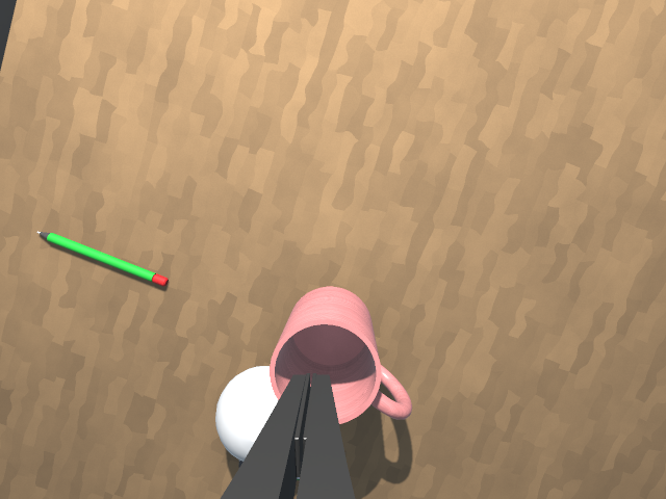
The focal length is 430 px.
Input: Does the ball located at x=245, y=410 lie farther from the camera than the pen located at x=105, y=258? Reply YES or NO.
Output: NO.
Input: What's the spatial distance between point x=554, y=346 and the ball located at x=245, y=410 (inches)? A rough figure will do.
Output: About 9 inches.
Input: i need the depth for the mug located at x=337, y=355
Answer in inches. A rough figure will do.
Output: About 13 inches.
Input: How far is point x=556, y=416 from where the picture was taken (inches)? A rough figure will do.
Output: About 13 inches.
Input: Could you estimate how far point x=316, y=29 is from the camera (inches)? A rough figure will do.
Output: About 12 inches.
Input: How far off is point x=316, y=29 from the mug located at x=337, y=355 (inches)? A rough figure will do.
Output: About 10 inches.
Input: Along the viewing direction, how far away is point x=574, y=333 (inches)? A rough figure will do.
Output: About 13 inches.
